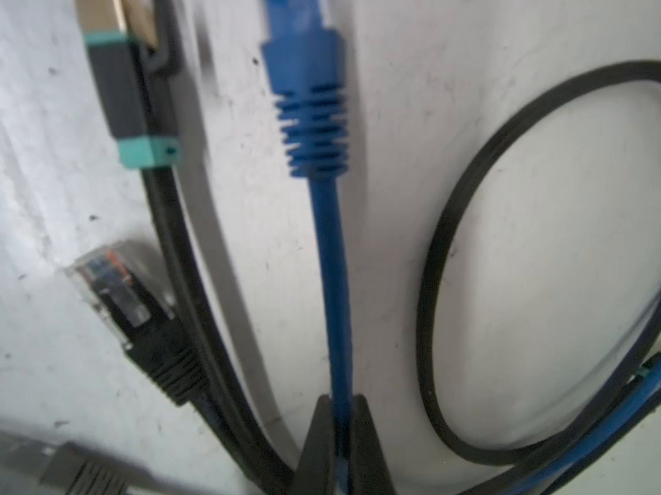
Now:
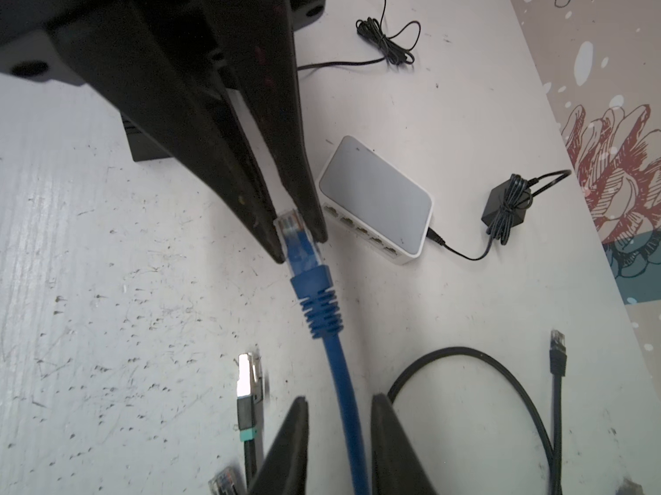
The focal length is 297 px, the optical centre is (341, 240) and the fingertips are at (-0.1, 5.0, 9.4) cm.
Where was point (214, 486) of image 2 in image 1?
[80, 280]
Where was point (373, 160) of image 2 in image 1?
out of view
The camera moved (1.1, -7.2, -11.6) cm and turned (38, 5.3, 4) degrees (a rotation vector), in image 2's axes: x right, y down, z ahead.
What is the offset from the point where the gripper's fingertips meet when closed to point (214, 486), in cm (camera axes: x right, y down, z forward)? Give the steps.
In image 1: (80, 280)
Lens distortion: small
Corrected for the turn = (80, 280) rotated by (-38, -5.3, -4) degrees = (-111, 609)
Parallax in x = -111 - 214 = -325 px
Pixels from centre = -111 - 341 = -452 px
Depth = (focal length * move right - pixels from centre * move ahead) / parallax = (297 * 1.1 - (-452) * (-11.6)) / (-325) = (326.7 - 5243.2) / (-325) = -4916.5 / (-325) = 15.1 cm
Right of the camera ≈ -6.5 cm
Down from the camera ≈ 11.8 cm
From the fingertips = (right, down, depth) - fingertips = (-6.5, 11.8, 15.1) - (-0.1, 5.0, 9.4) = (-6.4, 6.8, 5.7) cm
Is that point where the fingertips would close? no
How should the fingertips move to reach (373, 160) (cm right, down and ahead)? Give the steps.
In image 1: out of view, so can't triangulate
Depth ≈ 26.0 cm
Right of the camera ≈ 2.8 cm
Down from the camera ≈ -6.5 cm
From the fingertips = (right, down, depth) - fingertips = (2.8, -6.5, 26.0) - (-0.1, 5.0, 9.4) = (2.9, -11.5, 16.6) cm
Is that point where the fingertips would close? no
